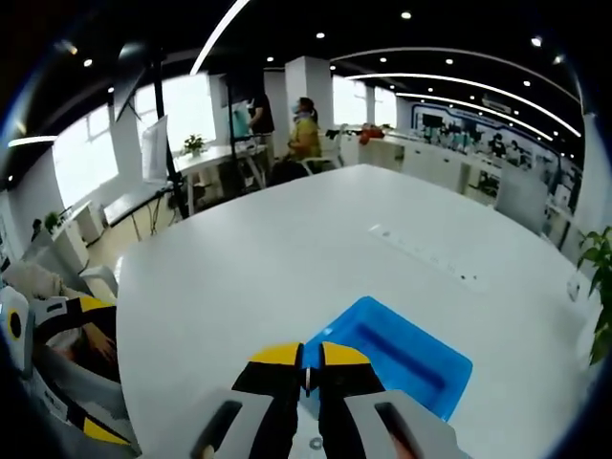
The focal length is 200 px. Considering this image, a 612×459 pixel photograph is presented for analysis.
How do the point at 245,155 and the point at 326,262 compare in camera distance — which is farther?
the point at 245,155

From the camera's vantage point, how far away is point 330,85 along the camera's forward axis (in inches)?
127.21

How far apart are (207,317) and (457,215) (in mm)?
717

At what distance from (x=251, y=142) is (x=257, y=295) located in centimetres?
218.5

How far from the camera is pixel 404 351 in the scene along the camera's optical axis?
0.208 meters

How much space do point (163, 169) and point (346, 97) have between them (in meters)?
5.626

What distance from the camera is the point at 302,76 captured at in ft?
9.240

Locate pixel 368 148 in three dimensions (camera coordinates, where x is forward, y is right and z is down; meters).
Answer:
(2.656, 0.887, -1.416)

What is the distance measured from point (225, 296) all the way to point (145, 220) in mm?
3303

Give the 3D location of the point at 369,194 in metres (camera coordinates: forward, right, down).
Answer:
(0.649, 0.207, -0.169)

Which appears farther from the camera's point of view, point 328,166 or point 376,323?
point 328,166

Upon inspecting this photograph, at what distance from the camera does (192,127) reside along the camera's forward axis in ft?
10.117

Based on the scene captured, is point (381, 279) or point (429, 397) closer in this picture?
point (429, 397)

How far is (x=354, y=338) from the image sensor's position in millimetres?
240

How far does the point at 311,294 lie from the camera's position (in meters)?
0.315

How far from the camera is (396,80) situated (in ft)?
12.889

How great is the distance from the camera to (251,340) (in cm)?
24.6
